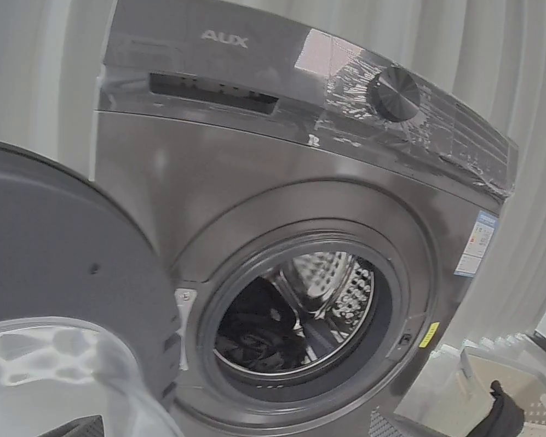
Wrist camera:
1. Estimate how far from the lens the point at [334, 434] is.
Around 48.5 cm.
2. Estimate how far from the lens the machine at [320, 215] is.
Around 33.4 cm.
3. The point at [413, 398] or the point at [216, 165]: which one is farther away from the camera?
The point at [413, 398].
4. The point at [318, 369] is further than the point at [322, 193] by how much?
Around 17.3 cm.
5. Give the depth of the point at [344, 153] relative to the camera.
Around 31.0 cm.
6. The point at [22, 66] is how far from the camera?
Around 45.5 cm.
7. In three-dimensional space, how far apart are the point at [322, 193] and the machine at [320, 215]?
Around 2.7 cm.
